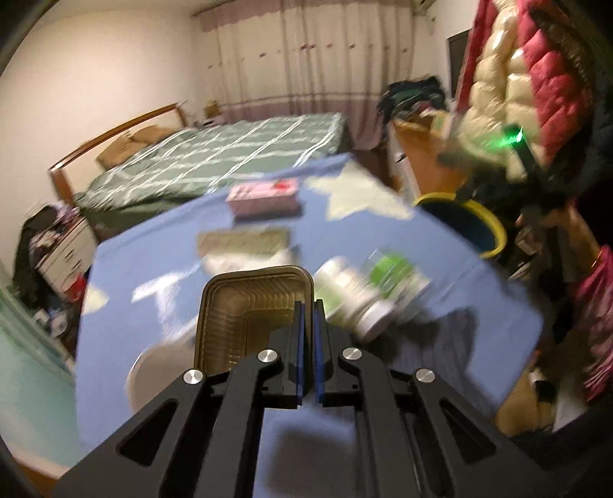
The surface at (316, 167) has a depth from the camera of 0.50m.
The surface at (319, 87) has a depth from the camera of 2.46m.
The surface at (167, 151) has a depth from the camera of 1.72m.
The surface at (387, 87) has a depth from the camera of 2.27m.
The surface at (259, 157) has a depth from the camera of 1.17m.
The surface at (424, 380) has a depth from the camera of 0.06m.
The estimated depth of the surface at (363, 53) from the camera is 2.04m.
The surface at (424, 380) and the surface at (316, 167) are 0.50m apart.
